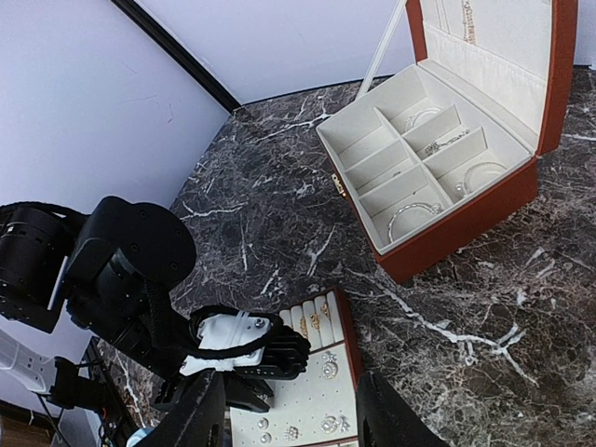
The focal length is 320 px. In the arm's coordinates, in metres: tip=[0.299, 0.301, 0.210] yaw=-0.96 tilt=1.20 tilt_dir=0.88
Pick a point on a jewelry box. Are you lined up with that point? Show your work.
Jewelry box: pixel (416, 183)
Spot straight below the gripper: (423, 408)
Gap right in the picture ≈ 0.044 m, ignoring height (the point only appears left of the landing spot because of the viewpoint)
Gap up in the picture ≈ 0.223 m
Picture right, in the arm's axes = (cos(yaw), sin(yaw)) = (cos(-0.96), sin(-0.96)) = (0.574, -0.819)
Picture up, in the arm's axes = (-sin(yaw), cos(yaw)) = (0.819, 0.574)
Move = gap right * picture right + gap up * picture up = 0.044 * (0.574, -0.819) + 0.223 * (0.819, 0.574) = (0.208, 0.092) m
Target = tip + move = (0.299, 0.301) + (0.208, 0.092) = (0.507, 0.393) m
Distance to move = sqrt(0.208^2 + 0.092^2) = 0.227 m
Lined up (within 0.02 m)? 0.227 >= 0.02, so no
